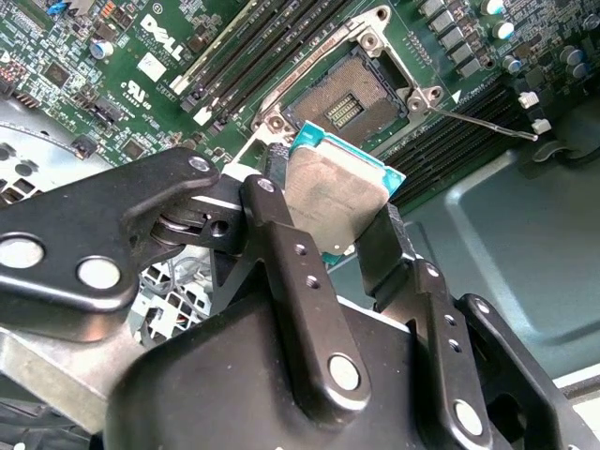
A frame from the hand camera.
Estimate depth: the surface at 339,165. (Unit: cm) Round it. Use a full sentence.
The distance between the lens and the surface at 339,165 is 14 centimetres.
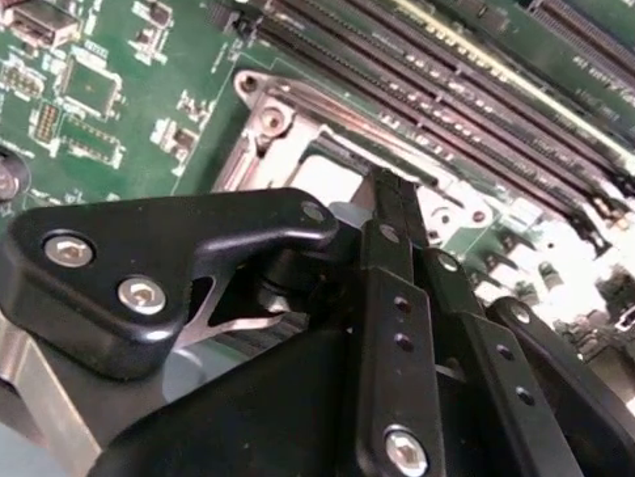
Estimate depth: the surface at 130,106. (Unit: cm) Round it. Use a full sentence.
The distance between the lens and the surface at 130,106 is 18 centimetres.
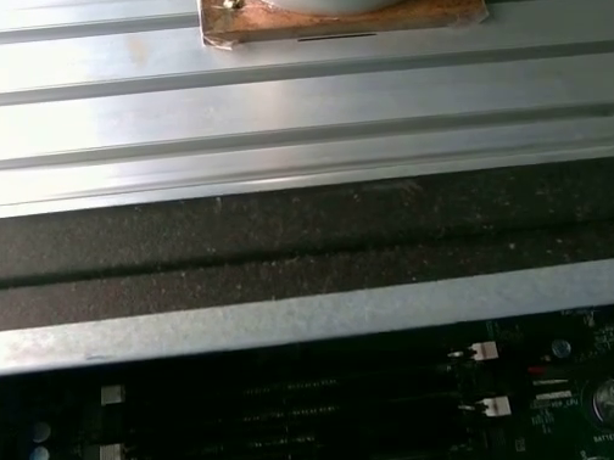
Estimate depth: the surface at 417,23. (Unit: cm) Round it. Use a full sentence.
The distance between the lens and the surface at 417,23 is 27 centimetres.
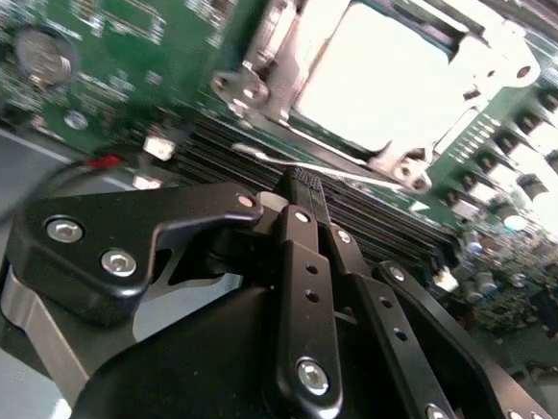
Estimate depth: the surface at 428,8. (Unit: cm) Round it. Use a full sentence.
The distance between the lens and the surface at 428,8 is 12 centimetres.
